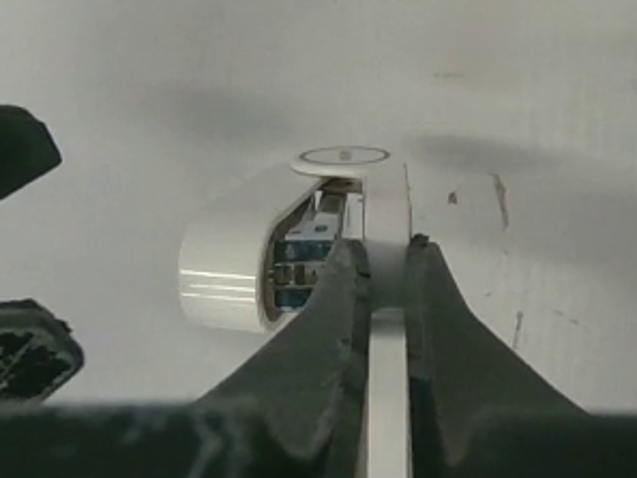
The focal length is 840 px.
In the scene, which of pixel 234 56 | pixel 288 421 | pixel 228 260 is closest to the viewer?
pixel 288 421

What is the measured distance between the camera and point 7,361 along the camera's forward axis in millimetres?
129

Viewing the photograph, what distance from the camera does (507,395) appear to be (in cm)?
8.3

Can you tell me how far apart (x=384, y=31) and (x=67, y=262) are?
0.198 metres

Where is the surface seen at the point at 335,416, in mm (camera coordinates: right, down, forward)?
(2, 16, 77)

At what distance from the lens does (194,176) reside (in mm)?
321

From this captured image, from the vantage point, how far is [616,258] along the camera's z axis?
0.210m

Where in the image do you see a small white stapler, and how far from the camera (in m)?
[273,245], 0.153 m

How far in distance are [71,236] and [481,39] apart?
0.724ft

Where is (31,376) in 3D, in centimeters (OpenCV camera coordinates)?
(-4.3, 2.0, 13.2)

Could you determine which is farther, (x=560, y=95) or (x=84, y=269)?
(x=84, y=269)

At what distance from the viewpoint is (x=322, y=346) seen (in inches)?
3.90

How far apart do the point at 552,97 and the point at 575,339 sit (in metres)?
0.065

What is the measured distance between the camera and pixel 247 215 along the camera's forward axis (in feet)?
0.514

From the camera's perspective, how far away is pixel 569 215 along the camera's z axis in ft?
0.715

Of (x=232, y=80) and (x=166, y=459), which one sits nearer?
(x=166, y=459)

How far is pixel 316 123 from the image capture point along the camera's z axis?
27.8 cm

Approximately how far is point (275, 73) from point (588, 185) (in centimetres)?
12.2
